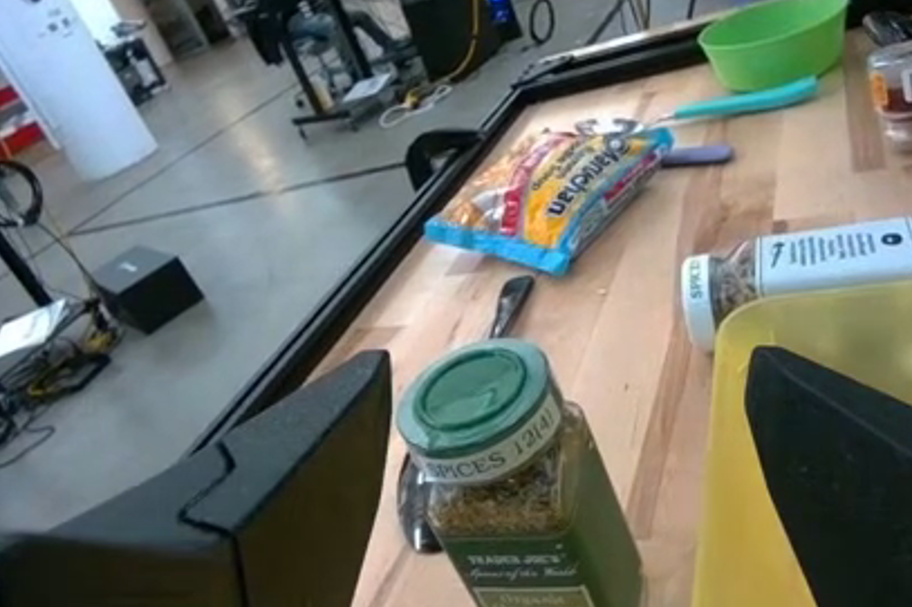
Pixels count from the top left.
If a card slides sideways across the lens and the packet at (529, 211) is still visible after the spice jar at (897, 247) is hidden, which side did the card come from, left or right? right
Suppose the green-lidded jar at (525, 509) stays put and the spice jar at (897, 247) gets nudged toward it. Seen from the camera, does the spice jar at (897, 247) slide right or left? left
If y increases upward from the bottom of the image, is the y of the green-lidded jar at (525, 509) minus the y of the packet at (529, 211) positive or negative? negative
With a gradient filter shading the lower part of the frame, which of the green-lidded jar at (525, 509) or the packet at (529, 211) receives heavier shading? the green-lidded jar
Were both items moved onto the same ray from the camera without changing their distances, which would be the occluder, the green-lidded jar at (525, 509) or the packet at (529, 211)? the green-lidded jar
